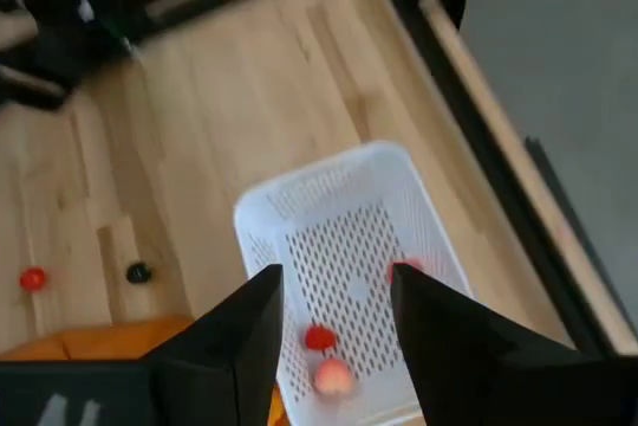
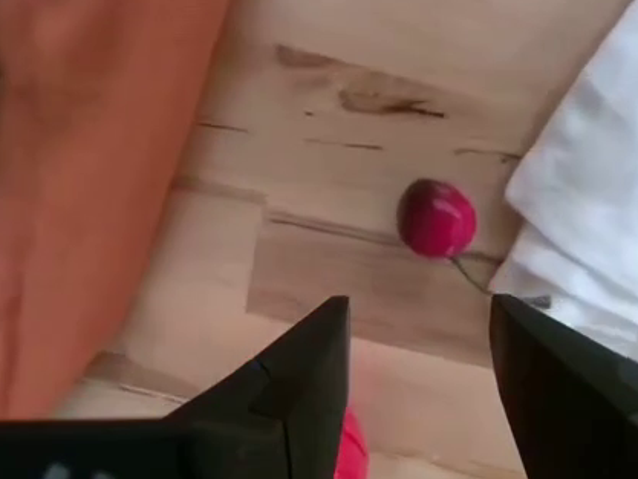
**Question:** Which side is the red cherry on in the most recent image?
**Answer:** Right

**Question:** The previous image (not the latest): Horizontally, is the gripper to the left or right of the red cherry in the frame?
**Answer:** Right

